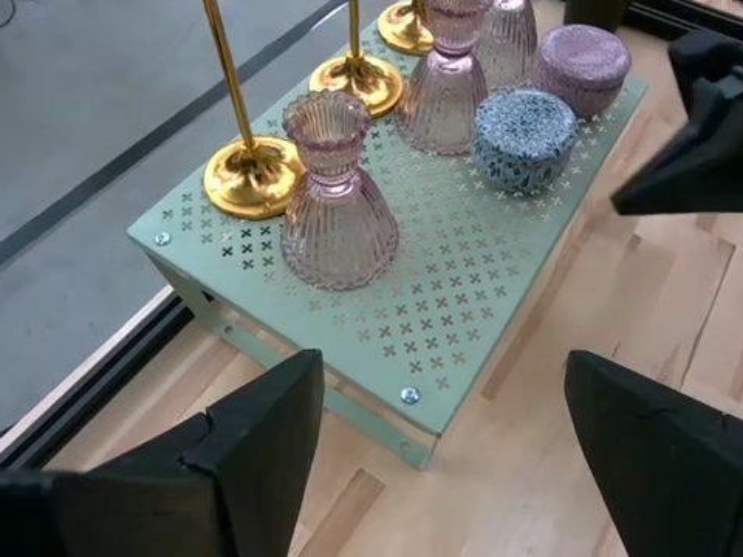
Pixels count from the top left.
To be horizontally centred in the photo, the small patterned jar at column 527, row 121 would need to move left.
In the camera's frame, moving the small patterned jar at column 527, row 121 to where the round flower-patterned jar lid at column 585, row 53 is takes 4.8 cm to the right, 5.7 cm up and 3.4 cm forward.
